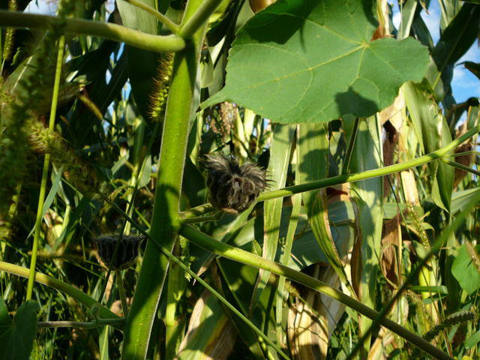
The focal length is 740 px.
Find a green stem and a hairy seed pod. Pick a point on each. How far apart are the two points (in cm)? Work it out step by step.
Green stem: pixel (46, 166), depth ≈ 33.6 cm
Hairy seed pod: pixel (233, 183), depth ≈ 30.5 cm
Gap in the image plane ≈ 8.6 cm
Depth gap = 33.6 − 30.5 = 3.1 cm
Straight-line distance = √(gap in the image plane² + depth gap²) = √(8.6² + 3.1²) = 9.1 cm
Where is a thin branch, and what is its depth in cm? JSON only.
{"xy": [81, 323], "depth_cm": 30.9}
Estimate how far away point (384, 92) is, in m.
0.31
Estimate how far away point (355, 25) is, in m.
0.33
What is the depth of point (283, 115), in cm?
31.2
